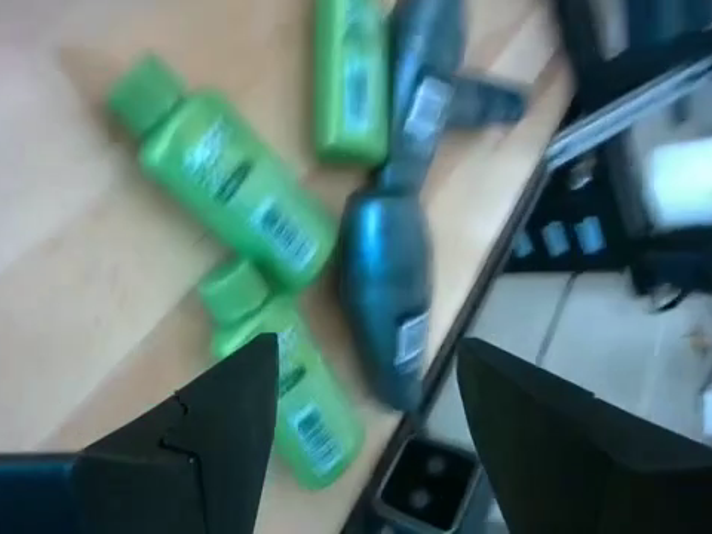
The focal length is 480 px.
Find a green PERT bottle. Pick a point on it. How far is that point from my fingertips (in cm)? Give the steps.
Where the fingertips would meet: at (370, 355), depth ≈ 11.0 cm
Green PERT bottle: at (205, 156), depth ≈ 16.5 cm
Forward = object depth - fingertip depth = 16.5 - 11.0 = 5.5 cm
Right of the fingertips ≈ -5.1 cm
Down from the fingertips ≈ -5.9 cm
Distance = √(forward² + right² + down²) = √(5.5² + (-5.1)² + (-5.9)²) = 9.5 cm
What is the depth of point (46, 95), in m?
0.15
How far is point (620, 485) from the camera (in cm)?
5.7
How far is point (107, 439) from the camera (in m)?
0.06
